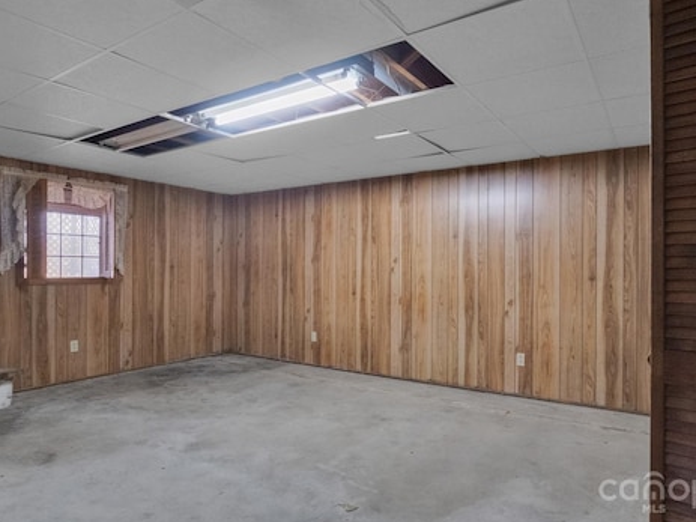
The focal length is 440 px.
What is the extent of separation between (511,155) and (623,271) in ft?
4.39

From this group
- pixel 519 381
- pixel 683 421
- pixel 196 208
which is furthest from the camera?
pixel 196 208

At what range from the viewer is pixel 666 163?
93cm

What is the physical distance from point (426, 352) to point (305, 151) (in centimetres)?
232

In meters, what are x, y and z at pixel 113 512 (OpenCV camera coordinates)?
(-1.09, 1.18, 2.15)

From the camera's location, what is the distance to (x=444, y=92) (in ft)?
8.12

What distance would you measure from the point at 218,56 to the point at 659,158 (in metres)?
1.94

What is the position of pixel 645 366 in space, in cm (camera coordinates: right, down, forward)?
(238, 84, 331)

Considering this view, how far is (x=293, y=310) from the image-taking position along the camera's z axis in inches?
221

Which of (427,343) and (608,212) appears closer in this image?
(608,212)

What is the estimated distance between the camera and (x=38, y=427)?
3.33 m

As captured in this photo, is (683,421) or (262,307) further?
(262,307)

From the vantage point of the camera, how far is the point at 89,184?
4769 mm

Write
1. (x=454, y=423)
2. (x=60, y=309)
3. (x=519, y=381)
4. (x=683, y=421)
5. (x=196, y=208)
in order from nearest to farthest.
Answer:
(x=683, y=421) < (x=454, y=423) < (x=519, y=381) < (x=60, y=309) < (x=196, y=208)

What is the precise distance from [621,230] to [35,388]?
551cm

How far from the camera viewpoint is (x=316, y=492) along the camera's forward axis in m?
2.27

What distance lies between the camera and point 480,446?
9.20ft

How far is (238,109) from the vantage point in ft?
9.69

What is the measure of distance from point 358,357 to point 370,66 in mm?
3400

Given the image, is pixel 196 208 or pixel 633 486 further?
pixel 196 208

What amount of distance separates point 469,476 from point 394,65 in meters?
2.30

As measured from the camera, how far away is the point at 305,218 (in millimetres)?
5470

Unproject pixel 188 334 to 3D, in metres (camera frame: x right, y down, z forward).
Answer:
(-2.02, 0.94, 5.80)
